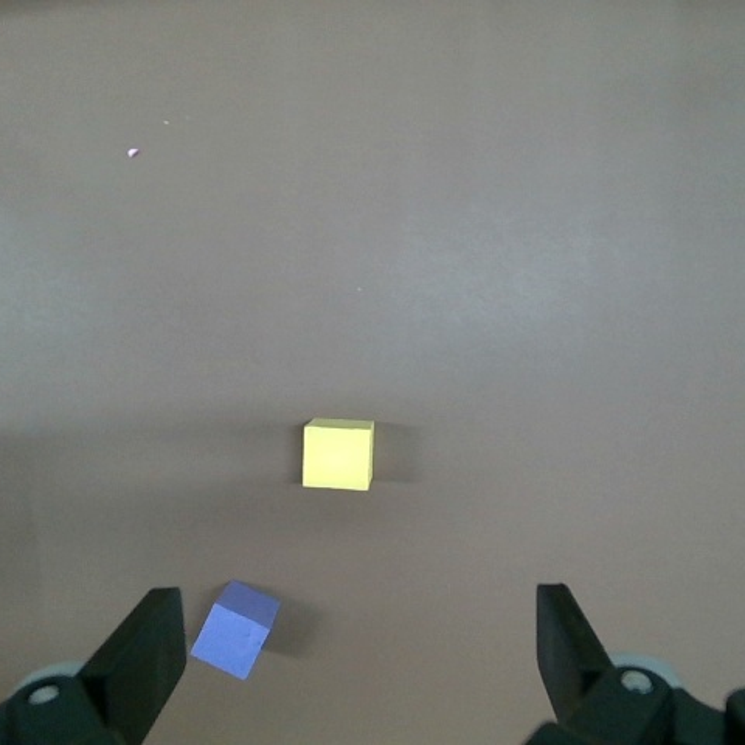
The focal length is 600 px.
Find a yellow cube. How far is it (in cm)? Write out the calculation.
Location: (337, 443)
Opposite edges: (305, 452), (371, 455)
Size in pixels = √((371 − 305)² + (455 − 452)²) = 66 px
Real size ≈ 6.4 cm
Distance = focal length × real size / size in pixels = 600 × 6.4 / 66 = 58.2 cm
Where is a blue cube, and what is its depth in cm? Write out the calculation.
Location: (239, 620)
Opposite edges: (209, 614), (264, 642)
Size in pixels = √((264 − 209)² + (642 − 614)²) = 62 px
Real size ≈ 6.1 cm
Distance = focal length × real size / size in pixels = 600 × 6.1 / 62 = 59.0 cm
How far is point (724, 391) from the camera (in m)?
0.619
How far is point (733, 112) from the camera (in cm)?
59.9
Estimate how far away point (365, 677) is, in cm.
64.7
